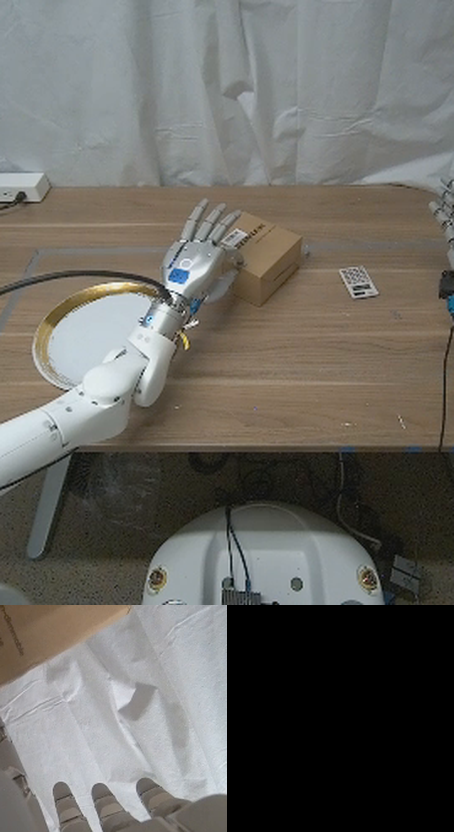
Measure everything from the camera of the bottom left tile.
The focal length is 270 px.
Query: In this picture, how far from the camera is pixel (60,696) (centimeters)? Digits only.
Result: 59.1
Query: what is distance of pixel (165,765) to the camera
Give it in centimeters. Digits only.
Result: 58.7
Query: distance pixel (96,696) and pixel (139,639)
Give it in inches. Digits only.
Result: 4.8
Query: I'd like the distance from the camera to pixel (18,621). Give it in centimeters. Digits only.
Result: 12.5
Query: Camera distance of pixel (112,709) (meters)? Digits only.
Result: 0.578
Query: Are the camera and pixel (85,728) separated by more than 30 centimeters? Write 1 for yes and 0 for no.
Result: 1
